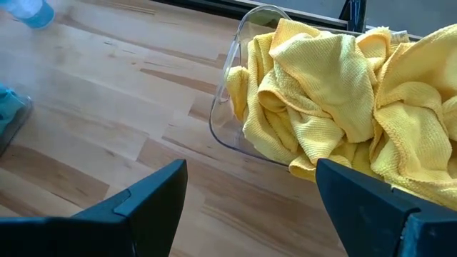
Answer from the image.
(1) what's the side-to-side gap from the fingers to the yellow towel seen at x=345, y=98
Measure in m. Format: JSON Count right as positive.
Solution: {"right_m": 0.093}
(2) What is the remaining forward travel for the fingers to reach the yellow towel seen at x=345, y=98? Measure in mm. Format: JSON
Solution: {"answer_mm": 113}
